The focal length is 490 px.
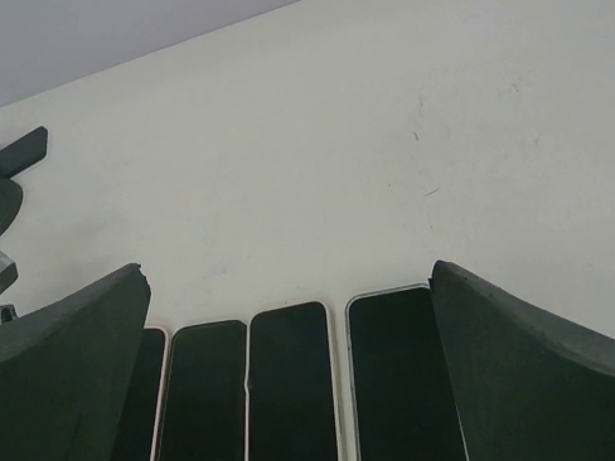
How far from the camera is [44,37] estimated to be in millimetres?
721

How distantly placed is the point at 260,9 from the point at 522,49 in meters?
0.37

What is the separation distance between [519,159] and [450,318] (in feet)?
1.08

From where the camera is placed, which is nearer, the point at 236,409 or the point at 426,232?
the point at 236,409

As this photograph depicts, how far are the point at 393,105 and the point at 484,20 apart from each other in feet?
0.45

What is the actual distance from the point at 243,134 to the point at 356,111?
0.439 feet

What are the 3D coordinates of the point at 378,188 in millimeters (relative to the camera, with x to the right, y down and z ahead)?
(65, -39, 454)

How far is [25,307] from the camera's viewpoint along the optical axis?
1.806ft

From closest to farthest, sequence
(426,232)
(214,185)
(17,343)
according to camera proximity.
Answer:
(17,343) → (426,232) → (214,185)

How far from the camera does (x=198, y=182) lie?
54.9 centimetres

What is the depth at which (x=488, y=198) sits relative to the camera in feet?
1.34

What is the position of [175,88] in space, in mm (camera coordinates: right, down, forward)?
(-181, -195, 665)

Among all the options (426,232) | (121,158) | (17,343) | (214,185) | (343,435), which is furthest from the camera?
(121,158)

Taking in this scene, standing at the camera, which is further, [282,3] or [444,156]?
[282,3]

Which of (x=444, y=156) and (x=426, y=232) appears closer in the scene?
(x=426, y=232)

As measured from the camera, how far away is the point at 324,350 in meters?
0.38

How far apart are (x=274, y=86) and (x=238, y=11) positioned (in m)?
0.18

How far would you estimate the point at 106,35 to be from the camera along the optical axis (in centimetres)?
71.7

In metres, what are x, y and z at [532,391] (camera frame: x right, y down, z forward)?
(0.039, 0.028, 0.088)

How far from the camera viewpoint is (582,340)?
8.8 cm

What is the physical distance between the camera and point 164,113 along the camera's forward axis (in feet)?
2.10

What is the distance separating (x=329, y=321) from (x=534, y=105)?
0.870ft

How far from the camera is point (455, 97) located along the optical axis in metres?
0.48
